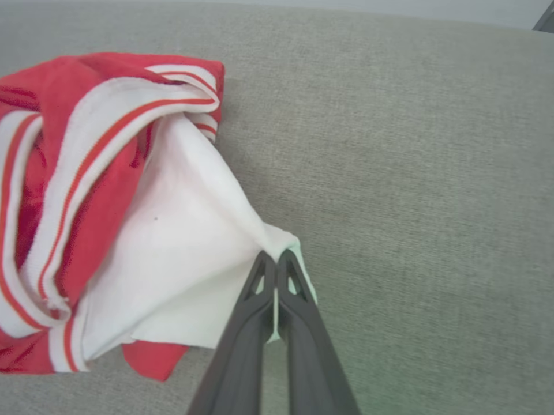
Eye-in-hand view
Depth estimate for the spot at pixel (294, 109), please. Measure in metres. 0.197 metres, roughly.
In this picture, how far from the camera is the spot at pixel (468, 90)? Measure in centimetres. Its depth is about 19.5 centimetres.
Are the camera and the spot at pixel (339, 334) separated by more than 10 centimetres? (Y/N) Y
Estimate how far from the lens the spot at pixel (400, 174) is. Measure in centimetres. Somewhere near 17.6 centimetres.
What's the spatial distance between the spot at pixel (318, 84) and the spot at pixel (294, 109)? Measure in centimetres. About 2.8 centimetres.
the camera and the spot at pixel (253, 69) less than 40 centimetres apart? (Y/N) Y
